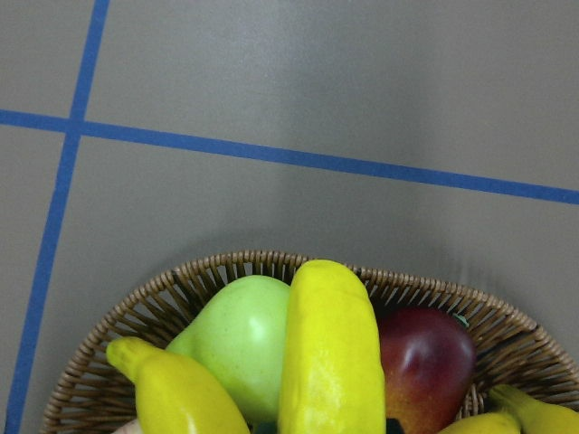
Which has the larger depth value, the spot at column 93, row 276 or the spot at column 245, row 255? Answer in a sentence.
The spot at column 93, row 276 is farther.
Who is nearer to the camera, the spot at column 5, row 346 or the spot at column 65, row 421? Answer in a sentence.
The spot at column 65, row 421 is closest.
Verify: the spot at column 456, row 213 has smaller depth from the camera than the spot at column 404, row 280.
No
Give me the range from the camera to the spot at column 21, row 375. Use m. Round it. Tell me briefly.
About 0.26 m.
